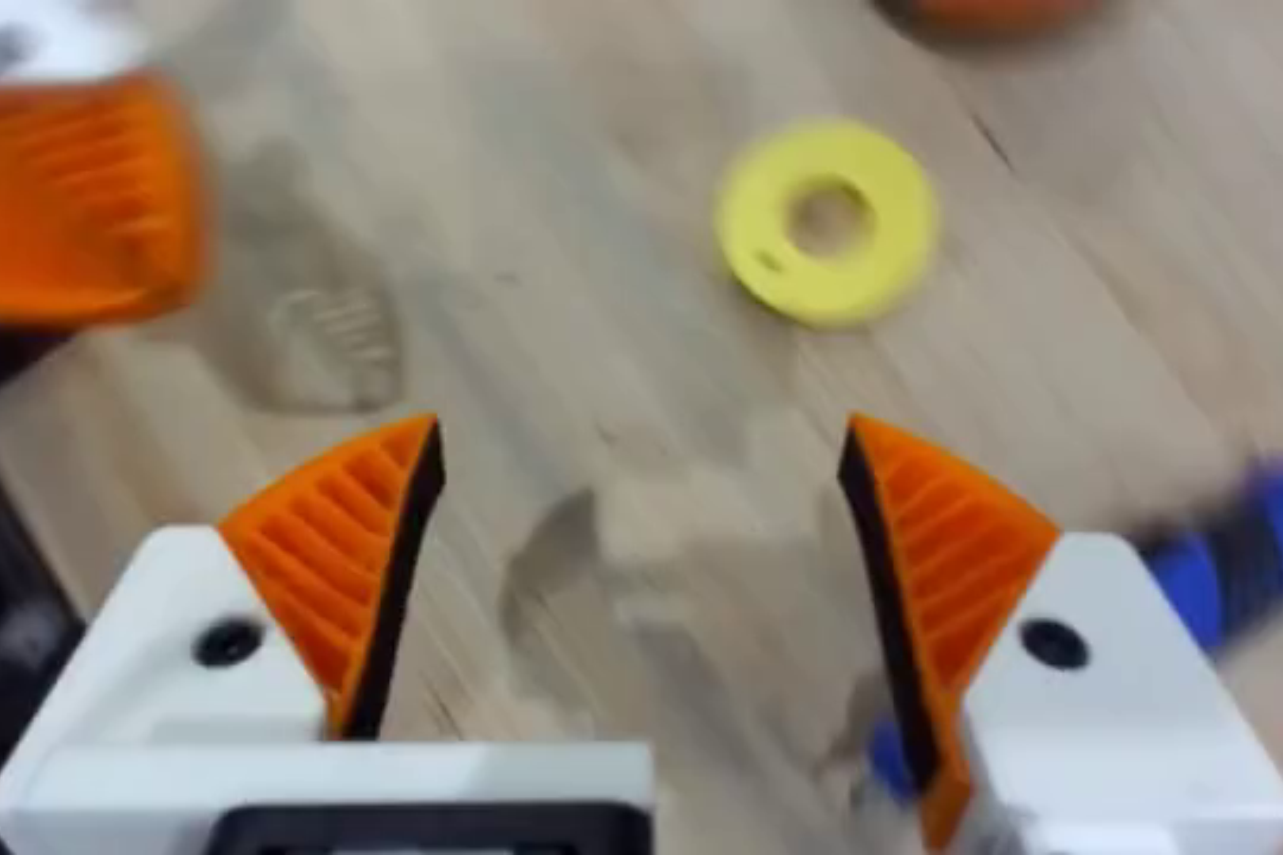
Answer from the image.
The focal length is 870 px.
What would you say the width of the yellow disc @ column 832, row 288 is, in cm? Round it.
9 cm.

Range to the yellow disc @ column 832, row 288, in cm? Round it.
37 cm.

